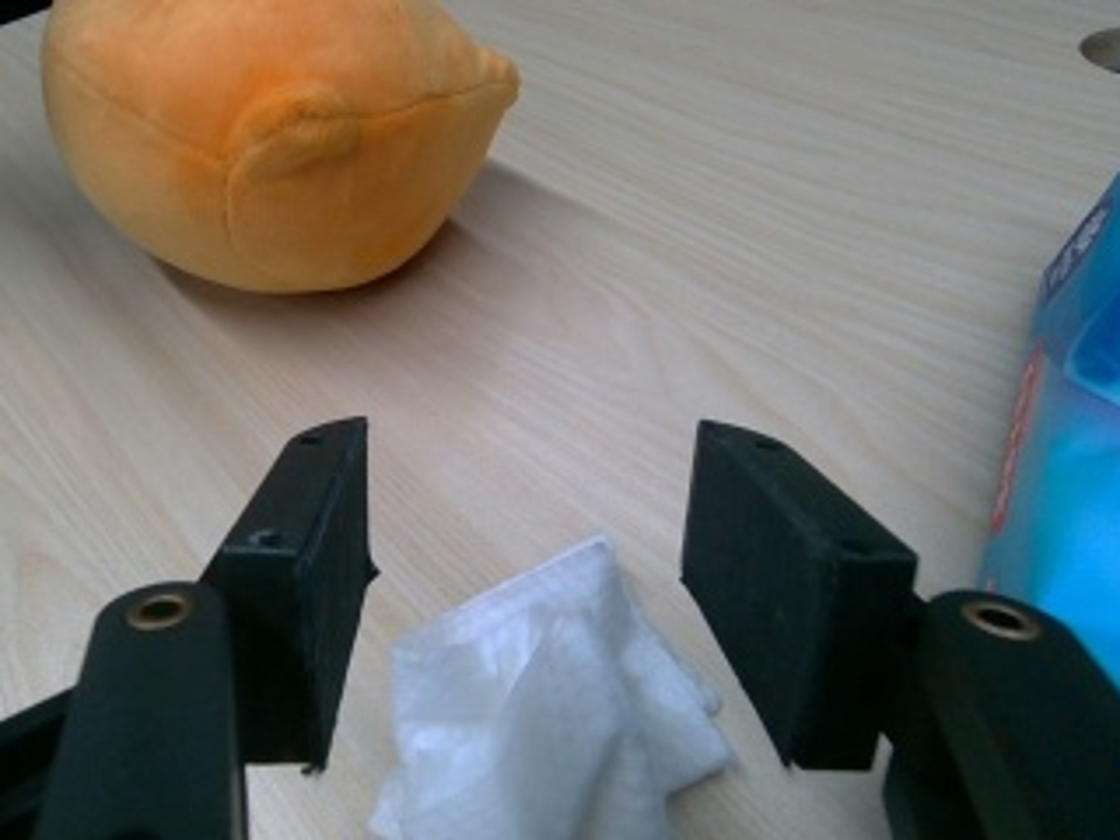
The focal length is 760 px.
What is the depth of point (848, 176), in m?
0.280
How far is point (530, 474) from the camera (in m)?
0.206
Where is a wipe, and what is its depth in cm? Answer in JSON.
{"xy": [554, 729], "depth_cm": 13.6}
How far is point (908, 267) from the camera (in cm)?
24.3
